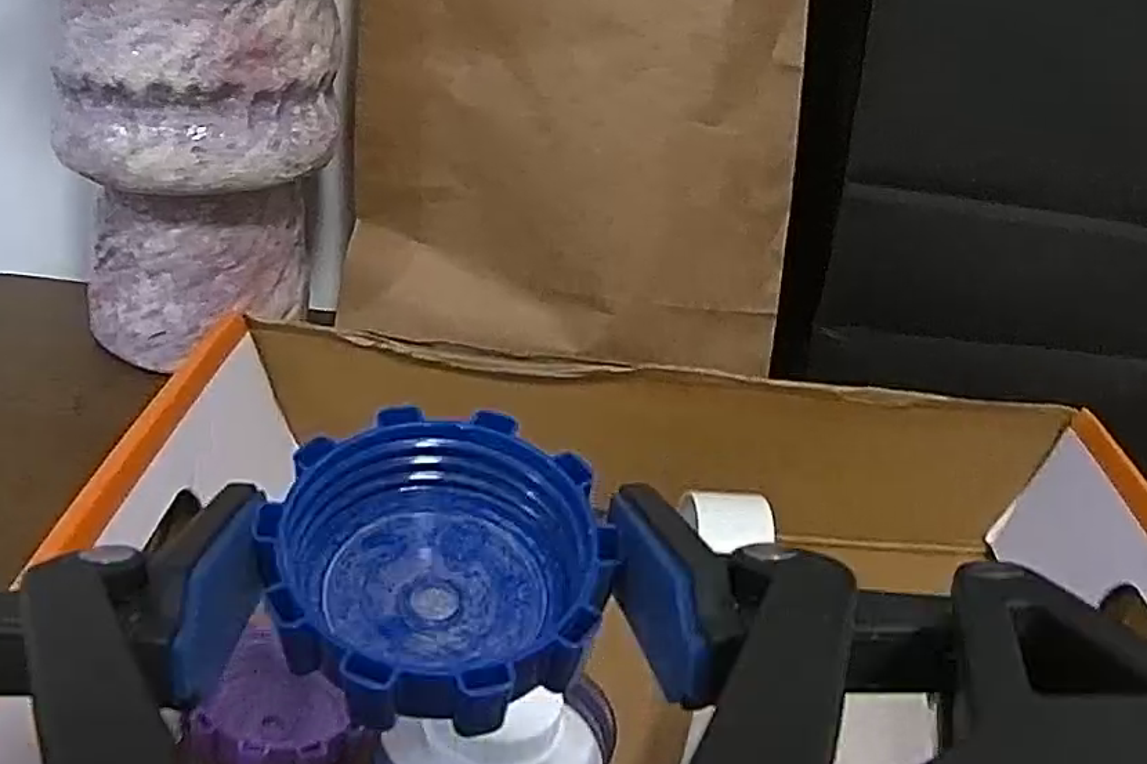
If the left and right halves of the photo were swapped, would the part of the black paper bag at (1057, 67) end up in the right half? Answer in JSON. -> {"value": "no"}
A curtain drawn sideways across the camera's view hides the purple cap at (263, 730) sooner than the blue plastic cap at (442, 578). Was it drawn from the right or left? Answer in JSON. -> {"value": "left"}
